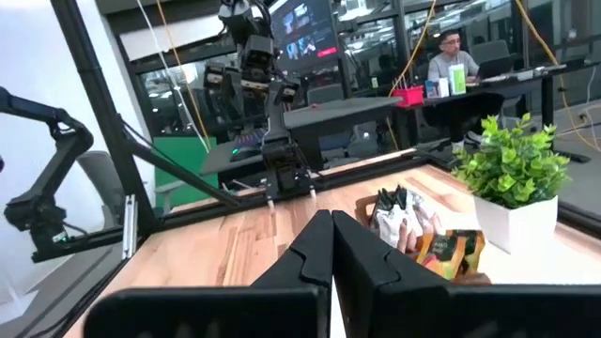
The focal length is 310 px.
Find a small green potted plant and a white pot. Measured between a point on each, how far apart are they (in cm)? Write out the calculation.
Small green potted plant: at (514, 175), depth ~ 34.6 cm
White pot: at (518, 229), depth ~ 36.5 cm
Difference in the image plane ~ 6.9 cm
Depth difference = 36.5 - 34.6 = 1.9 cm
Total distance = sqrt(difference in the image plane**2 + depth difference**2) = sqrt(6.9**2 + 1.9**2) = 7.2 cm
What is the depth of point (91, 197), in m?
2.445
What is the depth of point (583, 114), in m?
3.331
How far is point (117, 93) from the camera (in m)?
3.234
